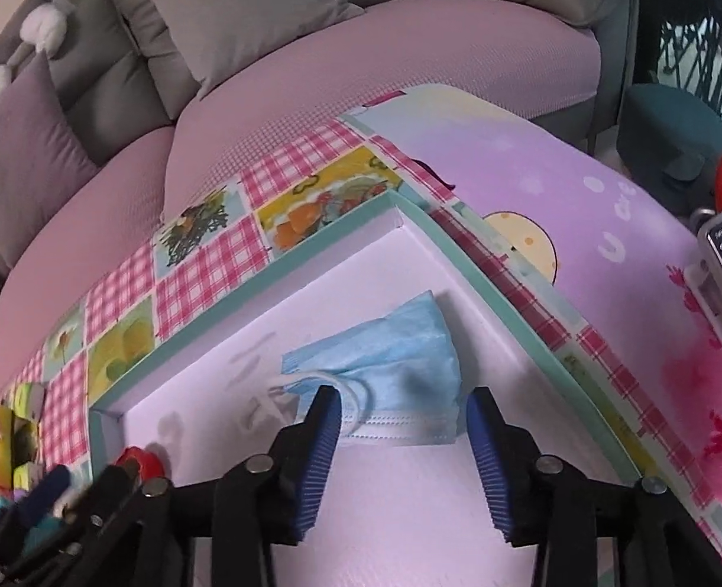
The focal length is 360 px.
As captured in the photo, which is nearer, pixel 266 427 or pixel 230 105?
pixel 266 427

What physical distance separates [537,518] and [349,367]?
0.12m

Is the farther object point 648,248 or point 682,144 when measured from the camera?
point 682,144

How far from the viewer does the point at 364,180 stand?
281mm

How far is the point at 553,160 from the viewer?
237 millimetres

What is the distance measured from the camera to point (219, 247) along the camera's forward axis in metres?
0.31

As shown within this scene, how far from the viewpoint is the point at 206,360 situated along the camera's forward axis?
0.773 feet

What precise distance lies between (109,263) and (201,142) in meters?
0.24

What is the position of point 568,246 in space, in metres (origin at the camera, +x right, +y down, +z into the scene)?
(0.122, -0.029, 0.189)

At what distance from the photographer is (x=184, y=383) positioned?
9.16 inches

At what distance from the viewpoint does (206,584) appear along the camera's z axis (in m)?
0.14

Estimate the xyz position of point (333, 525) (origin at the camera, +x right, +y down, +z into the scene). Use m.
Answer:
(-0.016, 0.113, 0.152)

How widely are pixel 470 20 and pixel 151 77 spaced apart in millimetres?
773

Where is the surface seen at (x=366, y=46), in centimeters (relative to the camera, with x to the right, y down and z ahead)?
(-0.1, -40.8, 50.2)

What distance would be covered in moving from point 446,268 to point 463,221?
43 mm

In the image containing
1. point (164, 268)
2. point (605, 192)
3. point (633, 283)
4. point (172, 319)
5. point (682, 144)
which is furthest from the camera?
point (682, 144)

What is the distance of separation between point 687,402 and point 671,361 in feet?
0.08

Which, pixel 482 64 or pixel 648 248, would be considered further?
pixel 482 64

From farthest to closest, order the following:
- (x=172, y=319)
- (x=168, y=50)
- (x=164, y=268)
(x=168, y=50) > (x=164, y=268) > (x=172, y=319)

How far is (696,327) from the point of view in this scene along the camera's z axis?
0.454 feet

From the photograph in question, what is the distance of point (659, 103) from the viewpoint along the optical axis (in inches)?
19.61

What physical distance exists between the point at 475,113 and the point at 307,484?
33.8 centimetres

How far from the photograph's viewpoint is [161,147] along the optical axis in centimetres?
66.6
